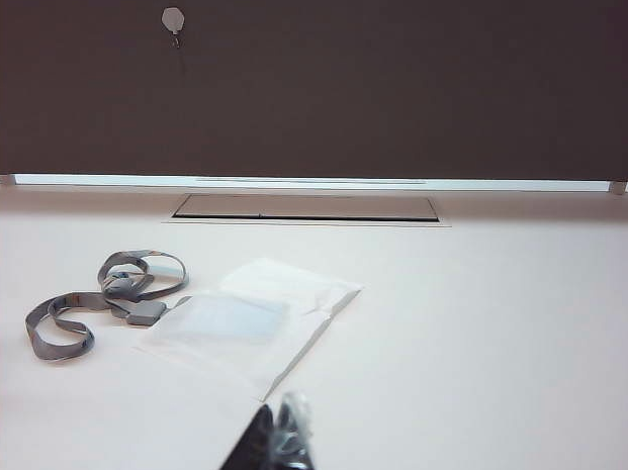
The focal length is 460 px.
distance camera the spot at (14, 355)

Approximately 37.8cm.

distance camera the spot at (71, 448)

Approximately 29.6cm.

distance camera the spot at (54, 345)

Approximately 37.2cm.

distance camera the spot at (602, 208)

Approximately 67.9cm.

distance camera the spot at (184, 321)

Approximately 41.3cm.

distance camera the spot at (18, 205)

Approximately 68.4cm.

